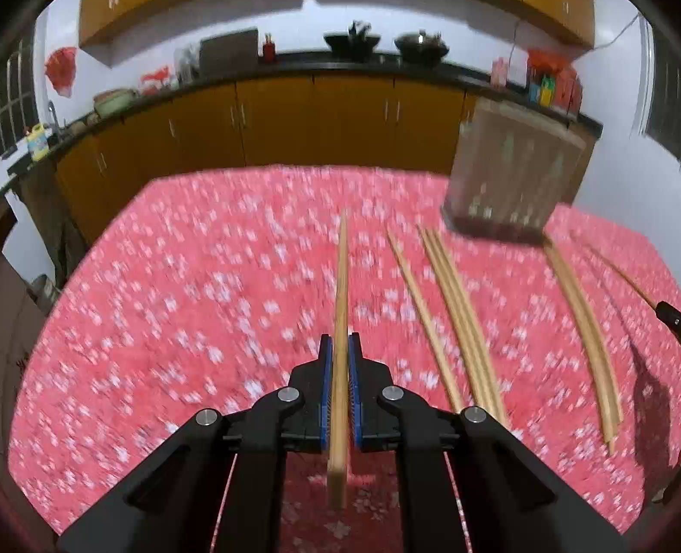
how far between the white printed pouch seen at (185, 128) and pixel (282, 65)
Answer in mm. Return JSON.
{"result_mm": null}

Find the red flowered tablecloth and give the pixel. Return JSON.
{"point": [190, 296]}

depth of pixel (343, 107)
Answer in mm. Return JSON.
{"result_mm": 1097}

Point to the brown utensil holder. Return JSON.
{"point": [513, 167]}

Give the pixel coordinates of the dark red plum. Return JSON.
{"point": null}

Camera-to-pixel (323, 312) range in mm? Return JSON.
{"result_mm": 195}

